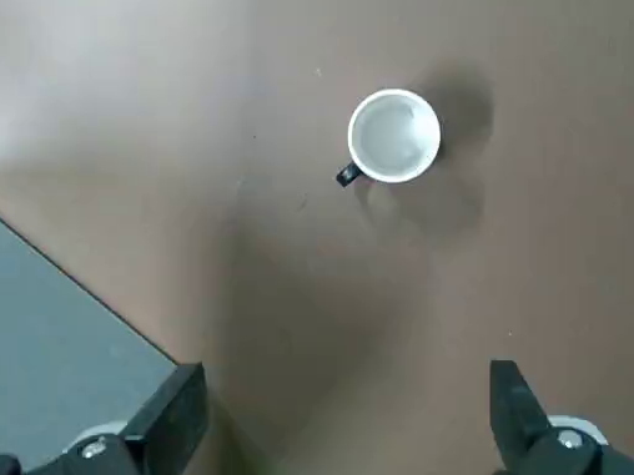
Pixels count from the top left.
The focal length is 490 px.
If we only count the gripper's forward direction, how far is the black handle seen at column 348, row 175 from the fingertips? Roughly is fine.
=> 37 cm or so.
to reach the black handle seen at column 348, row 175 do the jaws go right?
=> No.
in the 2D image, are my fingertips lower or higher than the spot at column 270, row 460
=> The fingertips are higher in the 2D image.
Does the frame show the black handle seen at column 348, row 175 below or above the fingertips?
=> The black handle seen at column 348, row 175 appears above the fingertips in the frame.
